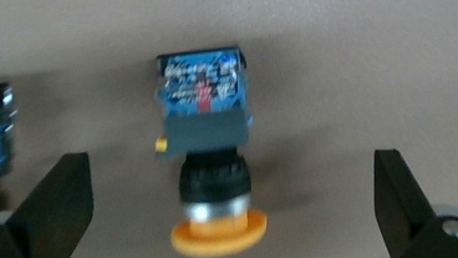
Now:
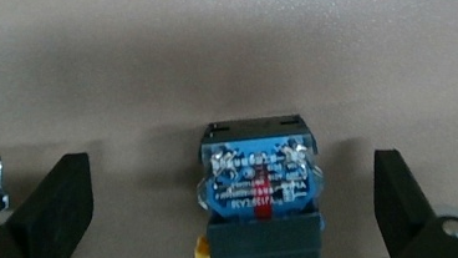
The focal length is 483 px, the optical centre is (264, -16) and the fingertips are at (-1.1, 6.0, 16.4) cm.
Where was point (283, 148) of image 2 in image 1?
[218, 61]
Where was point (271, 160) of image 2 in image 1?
[209, 69]
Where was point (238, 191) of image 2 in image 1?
[185, 91]
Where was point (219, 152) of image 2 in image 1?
[171, 64]
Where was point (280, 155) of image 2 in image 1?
[216, 65]
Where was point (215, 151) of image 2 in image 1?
[169, 63]
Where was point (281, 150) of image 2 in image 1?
[217, 61]
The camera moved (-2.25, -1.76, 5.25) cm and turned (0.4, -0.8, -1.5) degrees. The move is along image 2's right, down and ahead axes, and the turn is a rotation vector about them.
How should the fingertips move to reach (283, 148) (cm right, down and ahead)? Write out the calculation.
In image 1: (218, 61)
Lens distortion: small
Without the rotation = (218, 61) rotated by (-0.4, 0.8, 1.5) degrees = (223, 63)
Disparity in y = 63 − 148 = -85 px
Pixels from centre = 63 − (-16) = 79 px
Depth = (focal length × move down − pixels from centre × move ahead) / disparity = (483 × (-1.76) − 79 × 5.25) / (-85) = (-850.08 − 414.75) / (-85) = -1264.83 / (-85) = 14.9 cm
Right of the camera = (x − centre x) × depth / focal length = (283 − 264) × 14.9 / 483 = 0.6 cm
Down from the camera = (y − centre y) × depth / focal length = (148 − (-16)) × 14.9 / 483 = 5.1 cm
Offset = (right, down, depth) − fingertips = (0.6, 5.1, 14.9) − (-1.1, 6.0, 16.4) = (1.7, -0.9, -1.5) cm
Would the fingertips close on that exact spot? maybe
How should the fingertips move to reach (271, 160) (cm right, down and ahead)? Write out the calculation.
In image 1: (209, 69)
Lens distortion: small
Without the rotation = (209, 69) rotated by (-0.4, 0.8, 1.5) degrees = (214, 71)
Disparity in y = 71 − 160 = -89 px
Pixels from centre = 71 − (-16) = 87 px
Depth = (focal length × move down − pixels from centre × move ahead) / disparity = (483 × (-1.76) − 87 × 5.25) / (-89) = (-850.08 − 456.75) / (-89) = -1306.83 / (-89) = 14.7 cm
Right of the camera = (x − centre x) × depth / focal length = (271 − 264) × 14.7 / 483 = 0.2 cm
Down from the camera = (y − centre y) × depth / focal length = (160 − (-16)) × 14.7 / 483 = 5.4 cm
Offset = (right, down, depth) − fingertips = (0.2, 5.4, 14.7) − (-1.1, 6.0, 16.4) = (1.3, -0.6, -1.7) cm
Would the fingertips close on that exact spot? yes
